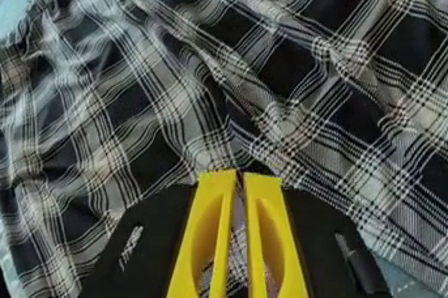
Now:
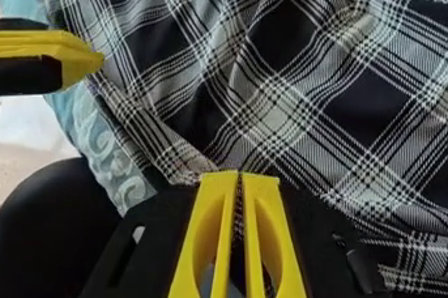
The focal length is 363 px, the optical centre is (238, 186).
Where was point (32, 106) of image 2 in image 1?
hidden
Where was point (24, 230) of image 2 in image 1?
out of view
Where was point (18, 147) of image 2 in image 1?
hidden
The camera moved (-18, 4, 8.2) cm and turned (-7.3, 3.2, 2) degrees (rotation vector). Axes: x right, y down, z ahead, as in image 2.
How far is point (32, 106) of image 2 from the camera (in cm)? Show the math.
In image 1: hidden, so can't triangulate
Depth by eye ≈ 106.3 cm
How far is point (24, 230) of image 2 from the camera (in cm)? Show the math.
In image 1: out of view, so can't triangulate
Depth by eye ≈ 25.4 cm
